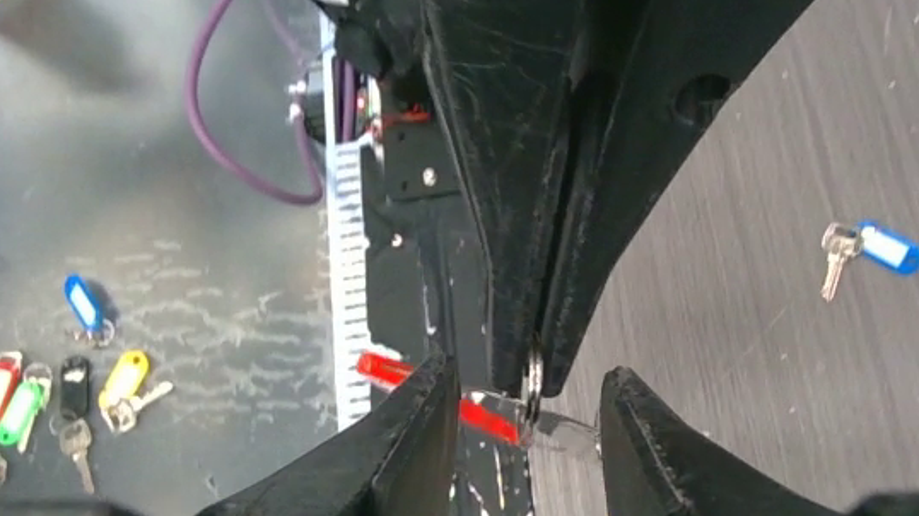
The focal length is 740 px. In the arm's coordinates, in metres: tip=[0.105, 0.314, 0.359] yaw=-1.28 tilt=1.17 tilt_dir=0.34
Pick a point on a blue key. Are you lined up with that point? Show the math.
Blue key: at (889, 246)
Where the gripper would land, going straight down: (526, 375)
Gap right in the picture: about 0.193 m
Gap up in the picture: about 0.137 m
Picture right, in the arm's axes = (cos(yaw), sin(yaw)) = (cos(-1.28), sin(-1.28)) = (0.287, -0.958)
Picture up, in the arm's axes = (-sin(yaw), cos(yaw)) = (0.958, 0.287)
Move = gap right * picture right + gap up * picture up = 0.193 * (0.287, -0.958) + 0.137 * (0.958, 0.287) = (0.187, -0.146) m
Goal = tip + move = (0.105, 0.314) + (0.187, -0.146) = (0.292, 0.168) m
Distance to move = sqrt(0.187^2 + (-0.146)^2) = 0.237 m
Lined up (within 0.02 m)? 0.237 >= 0.02, so no
